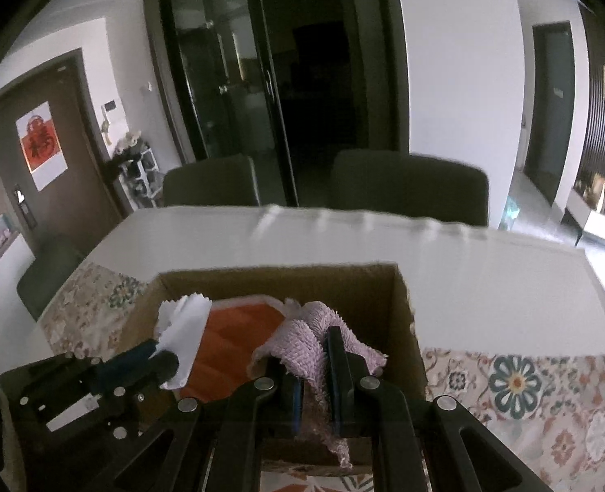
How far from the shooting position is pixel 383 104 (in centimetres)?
117.3

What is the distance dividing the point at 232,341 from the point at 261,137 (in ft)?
5.083

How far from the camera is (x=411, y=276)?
0.371 m

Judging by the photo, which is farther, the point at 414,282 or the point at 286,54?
the point at 286,54

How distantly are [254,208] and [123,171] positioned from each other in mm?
1810

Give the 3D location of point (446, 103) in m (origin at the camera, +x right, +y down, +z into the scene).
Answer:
(0.662, -0.696, 0.907)

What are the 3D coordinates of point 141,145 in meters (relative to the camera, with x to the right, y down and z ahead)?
(-1.310, -0.846, 1.627)

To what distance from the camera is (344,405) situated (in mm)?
67

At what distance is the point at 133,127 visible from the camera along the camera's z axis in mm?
1619

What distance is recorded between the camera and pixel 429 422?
57mm

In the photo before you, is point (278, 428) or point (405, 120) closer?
point (278, 428)

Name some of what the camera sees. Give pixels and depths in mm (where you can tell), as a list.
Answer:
- pinkish-brown fluffy towel (311,334): 103 mm
- white cloth (185,326): 142 mm
- white table (474,281): 336 mm
- patterned tile-print mat (535,391)
- open cardboard box (279,279): 210 mm

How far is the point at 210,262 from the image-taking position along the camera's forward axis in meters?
0.484

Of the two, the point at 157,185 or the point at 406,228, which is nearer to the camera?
the point at 406,228

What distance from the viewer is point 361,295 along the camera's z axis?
20.5 centimetres

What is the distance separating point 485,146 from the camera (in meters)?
0.946

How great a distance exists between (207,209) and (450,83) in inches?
45.56

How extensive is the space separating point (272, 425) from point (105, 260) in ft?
2.629
